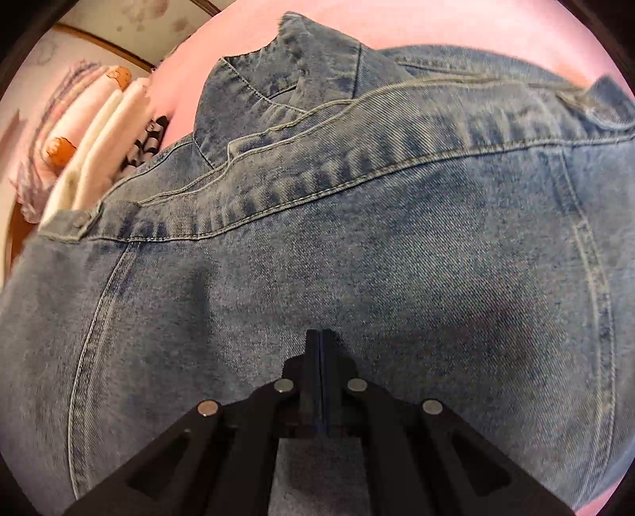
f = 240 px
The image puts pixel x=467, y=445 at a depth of 4.8 cm.
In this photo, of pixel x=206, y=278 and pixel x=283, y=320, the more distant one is pixel x=206, y=278.
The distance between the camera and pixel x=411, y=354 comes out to 9.1 cm.
